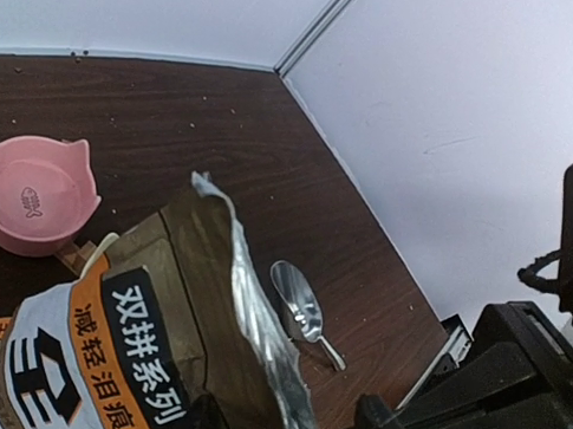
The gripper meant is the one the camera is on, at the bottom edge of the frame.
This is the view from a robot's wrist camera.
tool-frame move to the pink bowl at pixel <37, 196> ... 10.4 inches left, 2.1 inches down and 10.6 inches forward
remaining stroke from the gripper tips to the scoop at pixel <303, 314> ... 12.3 inches
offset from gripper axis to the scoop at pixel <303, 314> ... 0.7 inches right and 8.9 inches down
